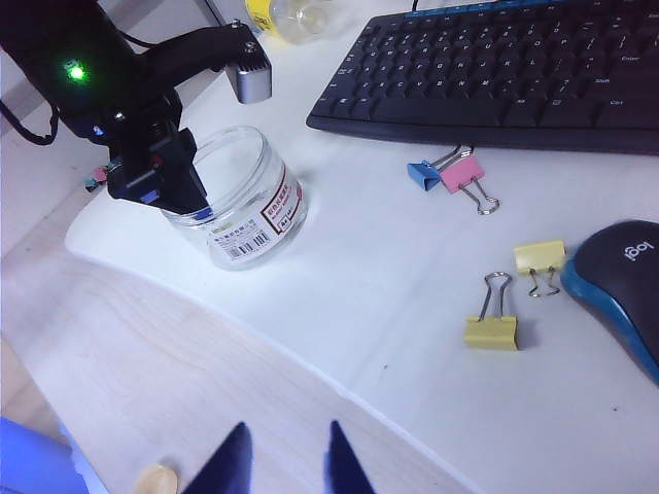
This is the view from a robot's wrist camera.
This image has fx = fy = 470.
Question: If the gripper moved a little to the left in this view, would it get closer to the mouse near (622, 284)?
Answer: No

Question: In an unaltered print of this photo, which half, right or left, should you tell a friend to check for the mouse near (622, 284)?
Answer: Right

